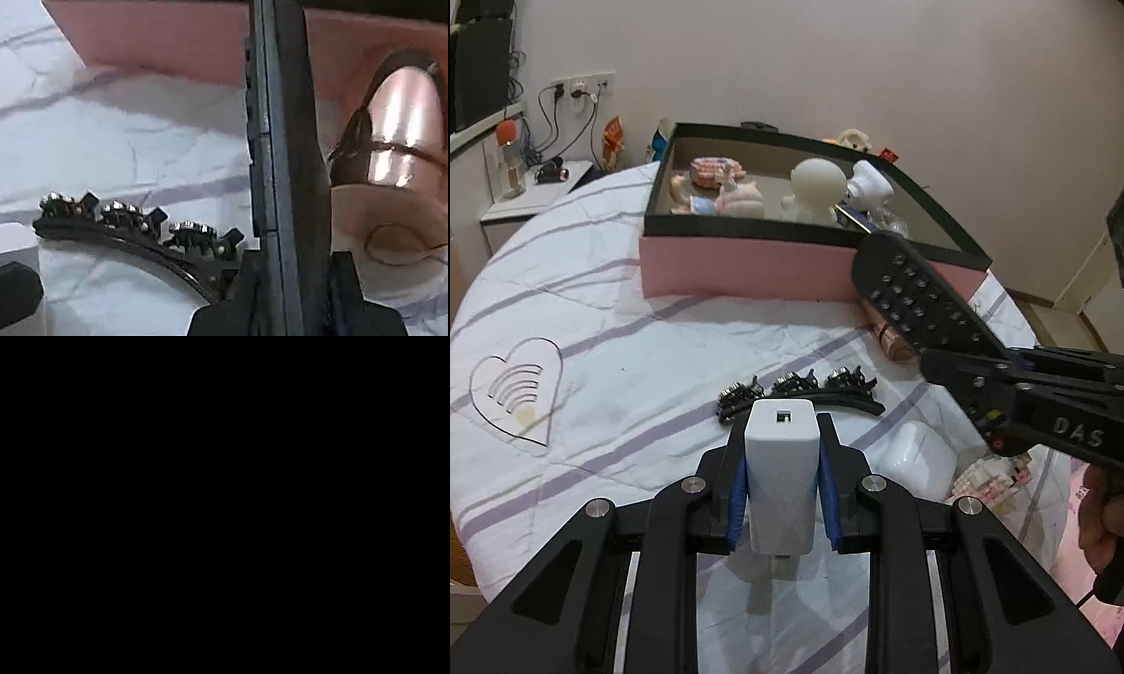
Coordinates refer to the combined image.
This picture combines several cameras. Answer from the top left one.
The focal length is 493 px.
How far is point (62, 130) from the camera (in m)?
0.215
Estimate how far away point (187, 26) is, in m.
0.188
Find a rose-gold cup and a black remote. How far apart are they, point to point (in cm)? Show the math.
Rose-gold cup: pixel (403, 157), depth ≈ 13.6 cm
Black remote: pixel (283, 157), depth ≈ 10.0 cm
Difference in the image plane ≈ 3.3 cm
Depth difference = 13.6 − 10.0 = 3.6 cm
Straight-line distance = √(difference in the image plane² + depth difference²) = √(3.3² + 3.6²) = 4.9 cm
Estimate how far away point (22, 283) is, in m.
0.131
